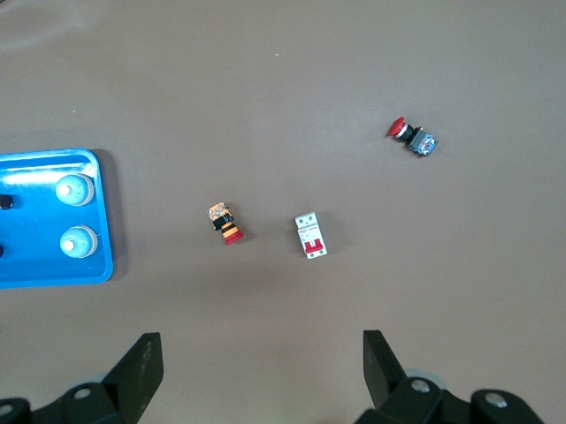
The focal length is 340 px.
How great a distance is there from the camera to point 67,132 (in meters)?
0.660

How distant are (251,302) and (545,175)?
0.588 metres

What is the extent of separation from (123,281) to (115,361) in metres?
0.180

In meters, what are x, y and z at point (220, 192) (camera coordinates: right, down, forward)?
(-0.123, -0.041, 0.653)

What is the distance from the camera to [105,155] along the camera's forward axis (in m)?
0.661

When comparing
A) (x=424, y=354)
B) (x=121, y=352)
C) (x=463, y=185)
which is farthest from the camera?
(x=121, y=352)

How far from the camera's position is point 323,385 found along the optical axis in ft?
2.259

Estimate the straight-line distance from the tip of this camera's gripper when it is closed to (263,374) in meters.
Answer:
0.598

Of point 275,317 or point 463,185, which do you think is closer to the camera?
point 463,185

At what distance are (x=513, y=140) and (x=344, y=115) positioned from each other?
30.1 cm

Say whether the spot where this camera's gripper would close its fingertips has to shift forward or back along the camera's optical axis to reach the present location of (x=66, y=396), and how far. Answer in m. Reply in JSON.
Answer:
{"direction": "back", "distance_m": 0.061}

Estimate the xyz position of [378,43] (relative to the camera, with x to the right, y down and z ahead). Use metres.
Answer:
(0.163, -0.298, 0.596)

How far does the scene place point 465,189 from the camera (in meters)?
0.619

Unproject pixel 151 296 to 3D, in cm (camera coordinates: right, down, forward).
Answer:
(-27.1, 16.9, 69.2)

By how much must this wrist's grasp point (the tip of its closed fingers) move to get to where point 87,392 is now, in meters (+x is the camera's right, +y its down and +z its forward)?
(-0.050, -0.005, -0.060)

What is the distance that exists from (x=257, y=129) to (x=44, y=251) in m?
0.505

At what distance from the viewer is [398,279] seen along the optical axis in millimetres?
649

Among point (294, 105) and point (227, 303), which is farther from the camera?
point (227, 303)

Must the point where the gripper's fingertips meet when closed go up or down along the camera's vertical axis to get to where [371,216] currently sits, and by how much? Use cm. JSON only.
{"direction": "up", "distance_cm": 5.3}

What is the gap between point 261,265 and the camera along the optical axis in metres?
0.666

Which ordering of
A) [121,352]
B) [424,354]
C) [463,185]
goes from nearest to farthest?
[463,185]
[424,354]
[121,352]

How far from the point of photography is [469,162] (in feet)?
2.007

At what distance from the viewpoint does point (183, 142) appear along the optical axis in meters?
0.646

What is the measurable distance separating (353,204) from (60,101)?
595 mm

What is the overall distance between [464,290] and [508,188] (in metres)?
0.203

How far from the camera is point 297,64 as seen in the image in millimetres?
612
